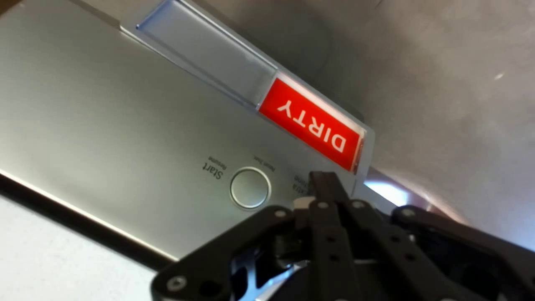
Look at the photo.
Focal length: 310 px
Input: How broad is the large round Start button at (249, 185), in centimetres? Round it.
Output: 2 centimetres.
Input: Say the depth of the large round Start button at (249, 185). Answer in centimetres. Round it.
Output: 16 centimetres.
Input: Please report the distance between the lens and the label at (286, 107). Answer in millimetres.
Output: 205 millimetres.
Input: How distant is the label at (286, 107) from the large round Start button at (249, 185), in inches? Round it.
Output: 3 inches.
